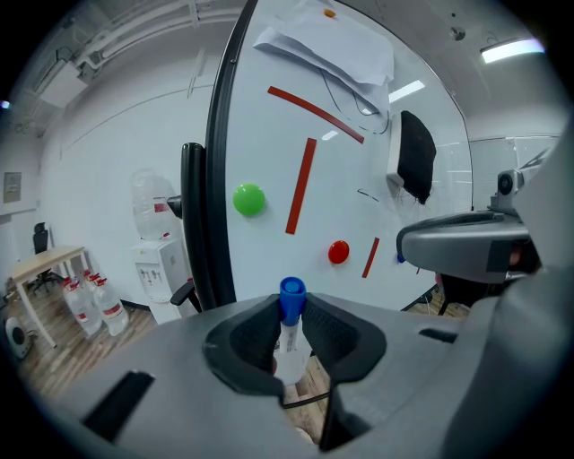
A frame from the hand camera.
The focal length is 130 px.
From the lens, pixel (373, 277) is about 192 mm away.
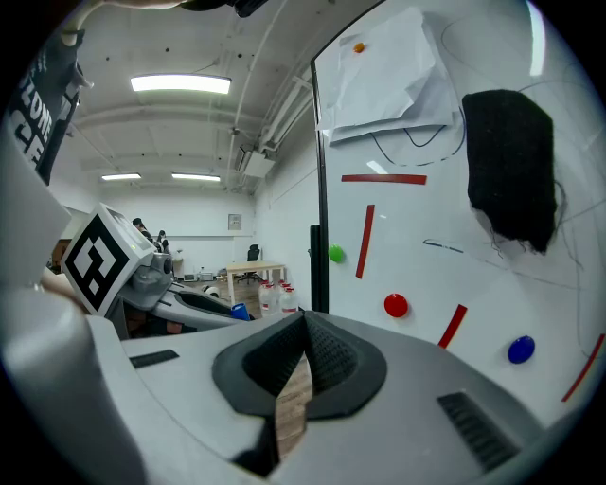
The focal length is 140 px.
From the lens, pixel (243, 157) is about 2653 mm away.
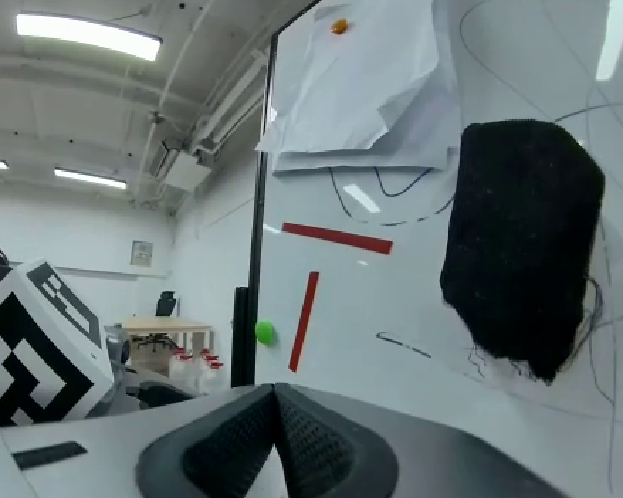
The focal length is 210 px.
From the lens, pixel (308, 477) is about 58 mm away.
